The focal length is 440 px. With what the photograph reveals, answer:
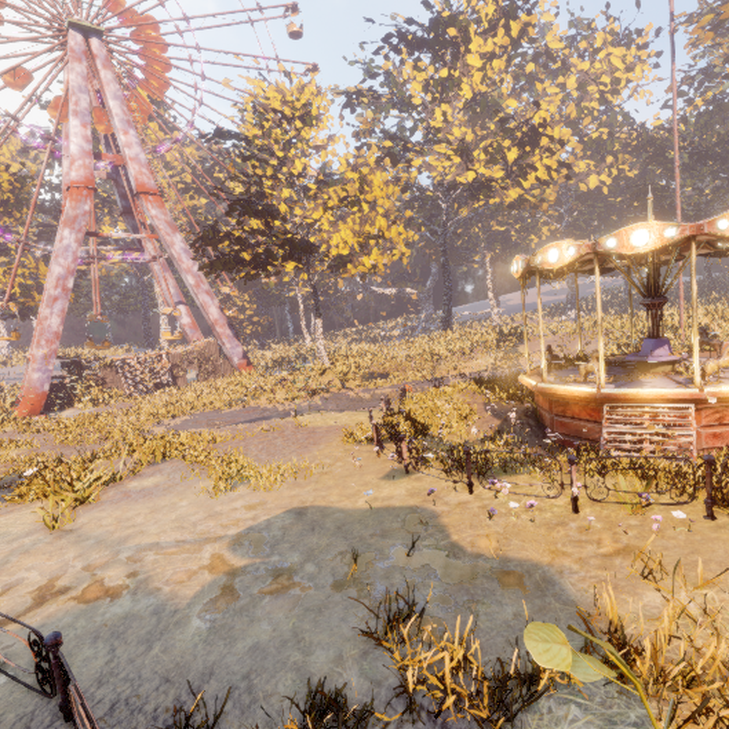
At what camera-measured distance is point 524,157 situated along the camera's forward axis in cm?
3636

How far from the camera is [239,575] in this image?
6.99 m

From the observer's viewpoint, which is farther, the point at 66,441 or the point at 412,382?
the point at 412,382

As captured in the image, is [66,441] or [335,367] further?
[335,367]

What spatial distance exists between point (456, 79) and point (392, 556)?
4124cm

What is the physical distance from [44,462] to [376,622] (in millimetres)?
14550

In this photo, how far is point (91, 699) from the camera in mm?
4866

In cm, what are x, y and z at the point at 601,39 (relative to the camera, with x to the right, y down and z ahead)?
(2724, -3713, 5026)

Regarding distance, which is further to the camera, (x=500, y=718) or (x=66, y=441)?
(x=66, y=441)

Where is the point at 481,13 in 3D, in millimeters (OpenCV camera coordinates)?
(10014, -29681, 37701)

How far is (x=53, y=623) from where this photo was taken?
253 inches

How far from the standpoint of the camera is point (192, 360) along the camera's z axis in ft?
125

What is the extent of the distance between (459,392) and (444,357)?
16375 millimetres

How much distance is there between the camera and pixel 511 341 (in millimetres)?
32499

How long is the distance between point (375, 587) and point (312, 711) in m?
2.15

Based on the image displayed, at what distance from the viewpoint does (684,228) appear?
30.0 ft

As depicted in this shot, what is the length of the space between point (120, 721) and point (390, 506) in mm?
5292

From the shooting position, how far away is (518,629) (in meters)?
4.96

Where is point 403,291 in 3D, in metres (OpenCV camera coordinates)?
(7.08, -12.89, 78.87)

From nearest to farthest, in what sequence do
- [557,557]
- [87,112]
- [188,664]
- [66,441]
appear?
[188,664], [557,557], [66,441], [87,112]

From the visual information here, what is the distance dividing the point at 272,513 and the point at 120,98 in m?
37.6

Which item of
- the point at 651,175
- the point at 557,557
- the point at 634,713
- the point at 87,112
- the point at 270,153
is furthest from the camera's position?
the point at 651,175

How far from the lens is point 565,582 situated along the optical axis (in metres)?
5.72
